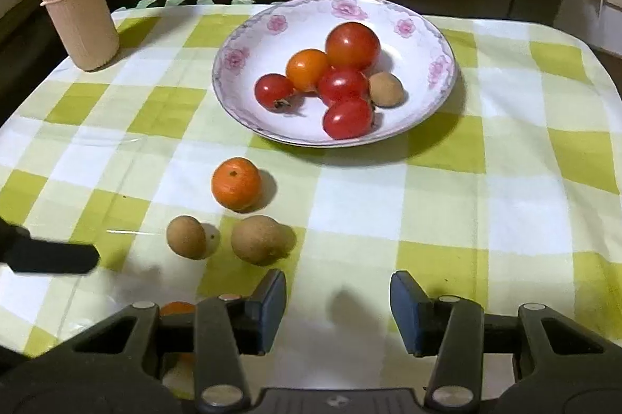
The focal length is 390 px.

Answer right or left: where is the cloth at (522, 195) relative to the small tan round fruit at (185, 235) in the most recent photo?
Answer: right
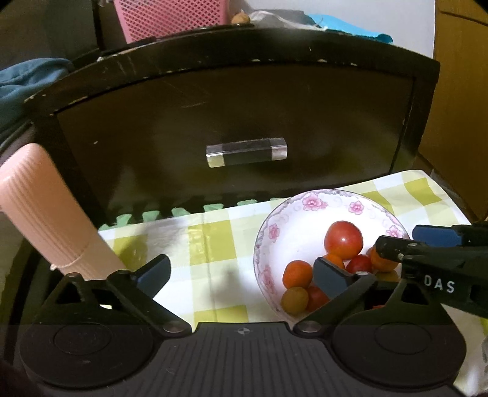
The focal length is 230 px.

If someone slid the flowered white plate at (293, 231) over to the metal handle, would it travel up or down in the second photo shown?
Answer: up
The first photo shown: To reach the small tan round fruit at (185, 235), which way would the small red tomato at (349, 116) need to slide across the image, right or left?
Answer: left
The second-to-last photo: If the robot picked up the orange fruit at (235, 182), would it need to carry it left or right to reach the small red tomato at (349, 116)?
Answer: right
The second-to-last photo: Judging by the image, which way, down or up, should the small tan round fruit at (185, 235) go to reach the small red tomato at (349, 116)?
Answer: up
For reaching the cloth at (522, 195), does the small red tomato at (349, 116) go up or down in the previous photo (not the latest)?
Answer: down
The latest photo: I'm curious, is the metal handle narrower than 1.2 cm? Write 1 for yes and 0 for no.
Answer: 0
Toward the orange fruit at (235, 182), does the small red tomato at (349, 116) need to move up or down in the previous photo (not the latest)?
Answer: down
